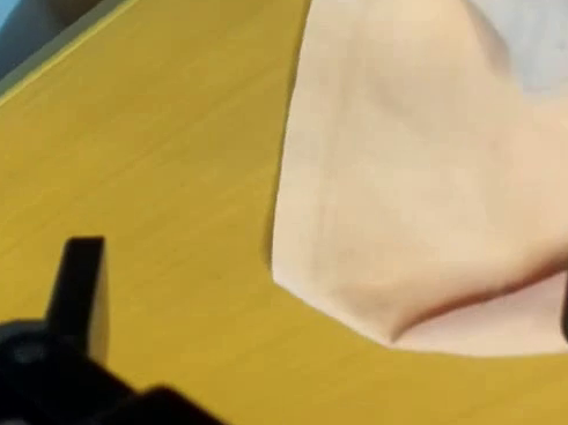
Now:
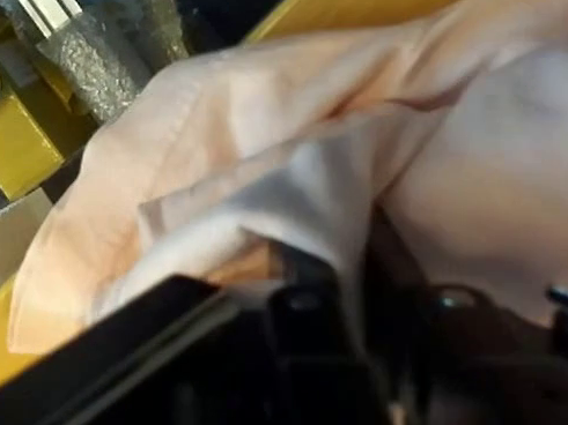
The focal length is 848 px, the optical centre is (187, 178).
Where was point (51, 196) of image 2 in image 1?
out of view
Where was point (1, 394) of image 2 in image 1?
on the gripper
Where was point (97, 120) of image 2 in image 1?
out of view
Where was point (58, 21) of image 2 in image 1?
out of view
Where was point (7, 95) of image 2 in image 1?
out of view
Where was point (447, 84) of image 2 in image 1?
out of view
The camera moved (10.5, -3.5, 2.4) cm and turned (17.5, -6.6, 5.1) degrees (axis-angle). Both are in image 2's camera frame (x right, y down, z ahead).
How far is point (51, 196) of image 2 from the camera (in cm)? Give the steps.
Same point in image 1: out of view, so can't triangulate
Depth by eye ≈ 59.1 cm
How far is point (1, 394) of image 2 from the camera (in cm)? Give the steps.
Same point in image 1: it moves with the camera, so can't triangulate
Depth by eye ≈ 10.5 cm
